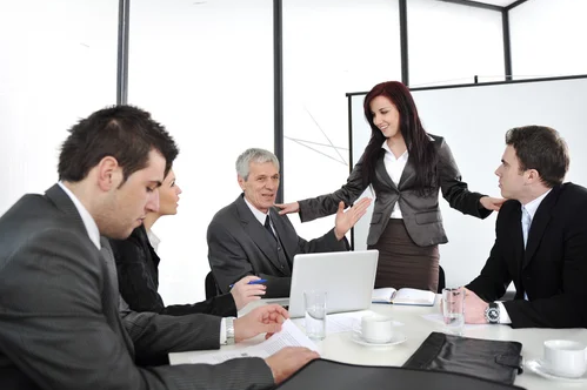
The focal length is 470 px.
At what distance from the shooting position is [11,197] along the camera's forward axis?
347 cm

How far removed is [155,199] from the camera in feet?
3.80

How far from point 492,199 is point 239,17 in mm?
2800

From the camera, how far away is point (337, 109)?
4.43 metres

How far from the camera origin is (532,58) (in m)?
4.60

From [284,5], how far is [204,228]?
7.09 feet

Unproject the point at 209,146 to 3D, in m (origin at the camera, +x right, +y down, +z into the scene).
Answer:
(-0.71, -0.42, 4.02)

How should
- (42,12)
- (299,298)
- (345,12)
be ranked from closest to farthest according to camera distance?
(299,298) < (42,12) < (345,12)

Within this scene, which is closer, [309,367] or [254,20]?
[309,367]

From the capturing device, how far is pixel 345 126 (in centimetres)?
445

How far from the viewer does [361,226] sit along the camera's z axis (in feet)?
13.4

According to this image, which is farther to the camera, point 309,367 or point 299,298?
point 299,298

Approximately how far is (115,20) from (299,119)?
173cm

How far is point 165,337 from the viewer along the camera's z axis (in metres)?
1.31

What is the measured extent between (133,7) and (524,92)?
3324mm

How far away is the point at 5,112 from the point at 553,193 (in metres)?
3.58

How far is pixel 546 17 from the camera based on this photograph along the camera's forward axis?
14.6 ft

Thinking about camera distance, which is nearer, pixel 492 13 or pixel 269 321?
pixel 269 321

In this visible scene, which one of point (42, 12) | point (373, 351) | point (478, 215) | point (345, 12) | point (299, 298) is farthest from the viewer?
point (345, 12)

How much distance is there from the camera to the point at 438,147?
267 cm

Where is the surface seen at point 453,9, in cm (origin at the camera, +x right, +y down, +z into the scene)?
(168, -195, 483)

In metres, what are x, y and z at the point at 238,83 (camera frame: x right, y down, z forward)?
(-0.49, -0.98, 4.11)

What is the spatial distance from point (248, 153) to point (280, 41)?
2.05 metres
